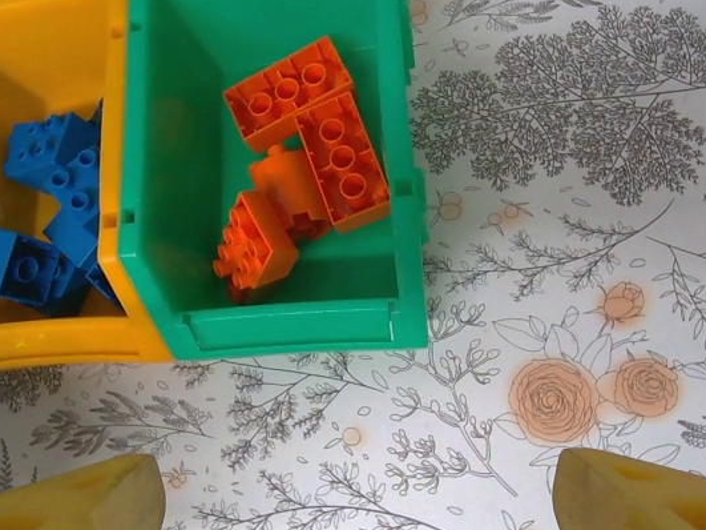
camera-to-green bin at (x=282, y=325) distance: 22.9 cm.
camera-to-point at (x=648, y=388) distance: 23.3 cm.
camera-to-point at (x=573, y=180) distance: 25.8 cm.
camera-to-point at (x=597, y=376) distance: 23.8 cm.
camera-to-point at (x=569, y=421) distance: 23.6 cm.
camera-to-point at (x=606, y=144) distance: 25.9 cm.
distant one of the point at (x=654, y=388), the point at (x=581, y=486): The point at (x=654, y=388).
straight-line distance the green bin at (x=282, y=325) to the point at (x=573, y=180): 15.9 cm.
